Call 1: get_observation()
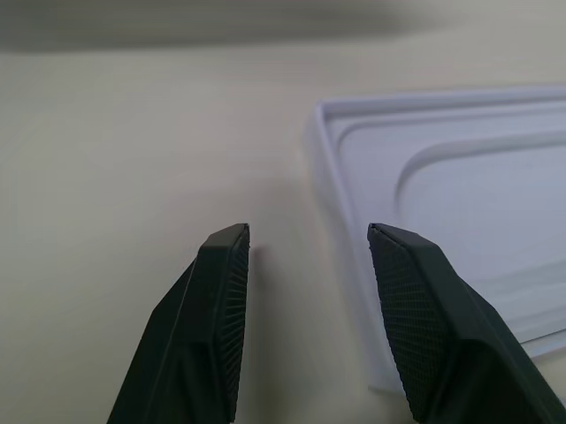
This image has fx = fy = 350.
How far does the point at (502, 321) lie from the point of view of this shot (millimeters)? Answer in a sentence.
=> Seen from the camera, the point at (502, 321) lies at a depth of 61 millimetres.
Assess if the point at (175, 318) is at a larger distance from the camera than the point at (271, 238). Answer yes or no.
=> no
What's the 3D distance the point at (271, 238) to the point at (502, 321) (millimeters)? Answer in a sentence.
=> The estimated distance from the point at (502, 321) to the point at (271, 238) is 68 millimetres.
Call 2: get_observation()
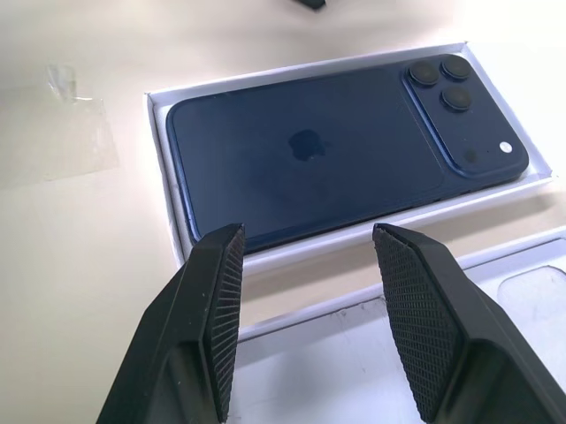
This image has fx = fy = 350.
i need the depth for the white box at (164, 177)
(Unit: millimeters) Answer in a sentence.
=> In camera coordinates, the white box at (164, 177) has a depth of 151 millimetres.
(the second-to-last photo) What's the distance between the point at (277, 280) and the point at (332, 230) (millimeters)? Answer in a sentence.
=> Measured in 3D, the distance from the point at (277, 280) to the point at (332, 230) is 26 millimetres.
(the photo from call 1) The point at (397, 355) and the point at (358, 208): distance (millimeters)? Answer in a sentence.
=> A straight line from the point at (397, 355) to the point at (358, 208) would be 55 millimetres long.
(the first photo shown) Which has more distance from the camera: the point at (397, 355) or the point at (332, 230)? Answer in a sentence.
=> Between the point at (332, 230) and the point at (397, 355), the greater distance from the camera belongs to the point at (332, 230).
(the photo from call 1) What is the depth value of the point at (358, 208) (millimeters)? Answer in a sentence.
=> The z-distance from the camera to the point at (358, 208) is 122 millimetres.
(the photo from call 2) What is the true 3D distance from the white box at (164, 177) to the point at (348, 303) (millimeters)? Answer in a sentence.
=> The estimated distance from the point at (348, 303) to the white box at (164, 177) is 96 millimetres.
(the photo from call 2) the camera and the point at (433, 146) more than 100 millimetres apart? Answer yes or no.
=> yes
